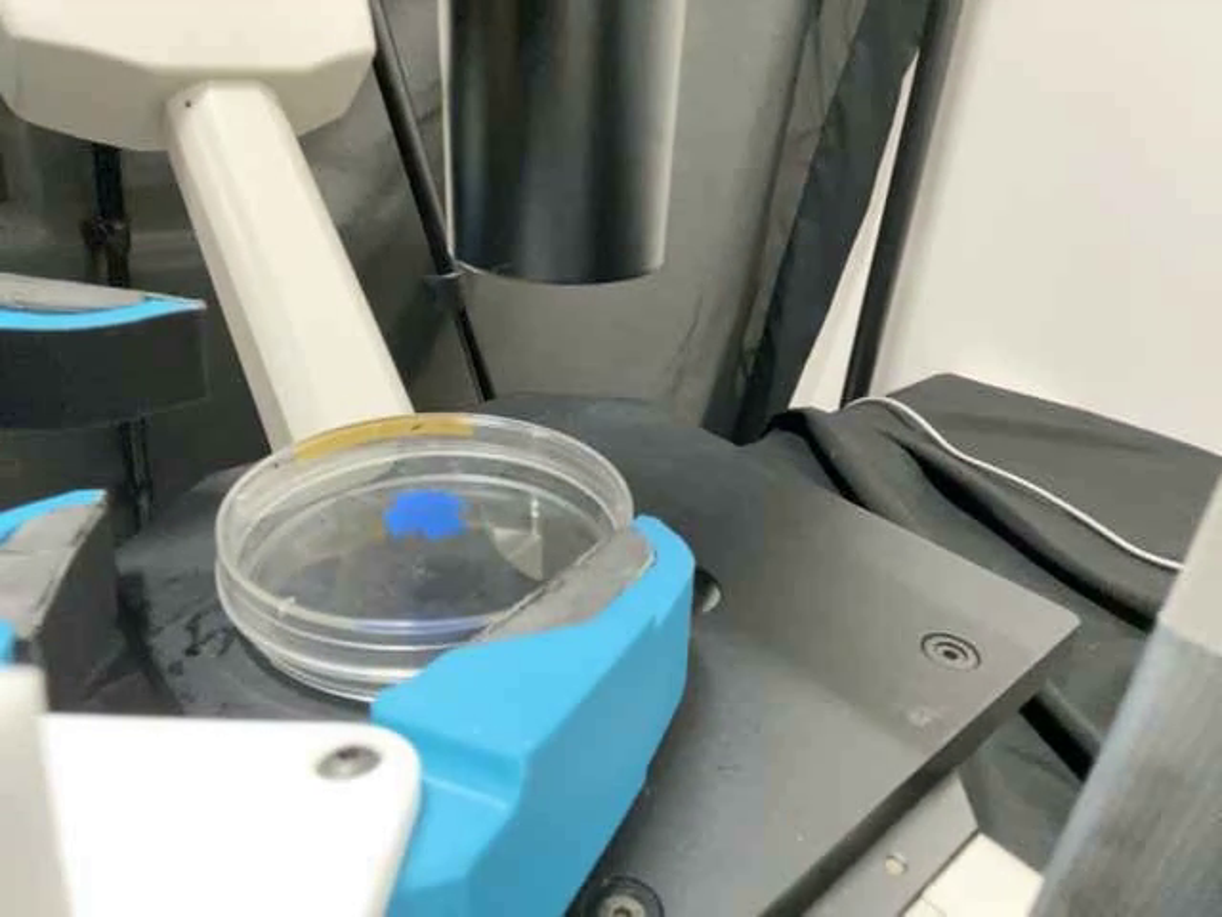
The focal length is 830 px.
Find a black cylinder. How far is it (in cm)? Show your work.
Pixel: (566, 153)
Opposite edges: (445, 142), (673, 142)
Size in the image = 673 - 445 = 228 px
Physical size ≈ 4.3 cm
Depth = focal length · physical size / size in the image = 830 · 4.3 / 228 = 15.7 cm
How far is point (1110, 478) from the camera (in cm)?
63.0
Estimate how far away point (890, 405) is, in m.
0.72
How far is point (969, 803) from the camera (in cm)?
16.2
